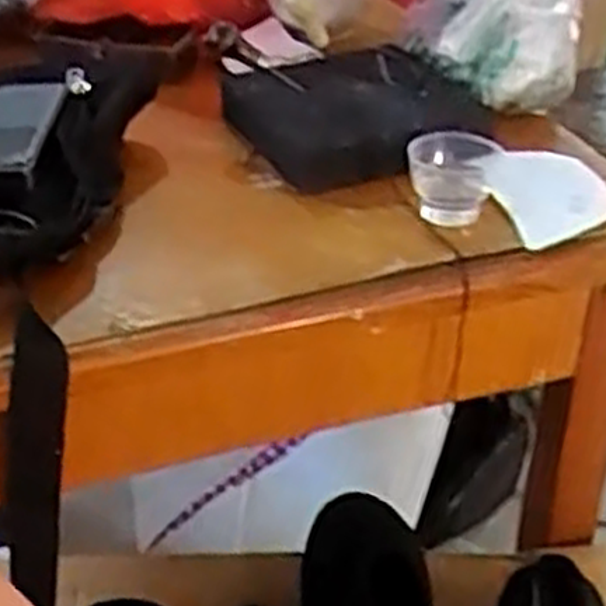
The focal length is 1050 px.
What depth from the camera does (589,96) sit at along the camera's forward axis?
3.743 feet

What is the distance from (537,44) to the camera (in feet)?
2.471

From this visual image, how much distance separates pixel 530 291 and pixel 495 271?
0.031m

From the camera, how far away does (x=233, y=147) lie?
30.17 inches

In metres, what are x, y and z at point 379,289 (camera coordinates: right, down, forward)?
(0.044, -0.008, 0.609)

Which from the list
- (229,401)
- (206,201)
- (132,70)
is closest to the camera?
(229,401)

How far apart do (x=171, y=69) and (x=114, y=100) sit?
0.223 ft

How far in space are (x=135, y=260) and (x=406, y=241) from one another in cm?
17.0

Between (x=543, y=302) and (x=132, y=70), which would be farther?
(x=132, y=70)

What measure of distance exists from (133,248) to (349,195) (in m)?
0.146

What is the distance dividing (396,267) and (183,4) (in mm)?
376

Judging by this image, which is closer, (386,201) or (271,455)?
(386,201)

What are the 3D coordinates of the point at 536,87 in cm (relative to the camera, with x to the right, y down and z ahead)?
(16.3, -15.1, 75.1)

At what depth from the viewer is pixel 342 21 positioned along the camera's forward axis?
898mm

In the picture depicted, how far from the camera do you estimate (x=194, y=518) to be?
1105mm

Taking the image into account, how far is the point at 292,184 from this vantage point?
70.8 cm

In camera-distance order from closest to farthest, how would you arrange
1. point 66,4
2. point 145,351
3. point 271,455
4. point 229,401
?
1. point 145,351
2. point 229,401
3. point 66,4
4. point 271,455

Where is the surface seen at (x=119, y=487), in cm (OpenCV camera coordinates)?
(-20.4, 20.6, 115.3)

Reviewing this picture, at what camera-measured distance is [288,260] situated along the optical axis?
626 mm

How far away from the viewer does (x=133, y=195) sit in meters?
0.726

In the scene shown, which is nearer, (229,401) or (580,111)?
(229,401)

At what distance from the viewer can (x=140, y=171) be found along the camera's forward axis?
733mm

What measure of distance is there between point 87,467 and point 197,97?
0.346 m
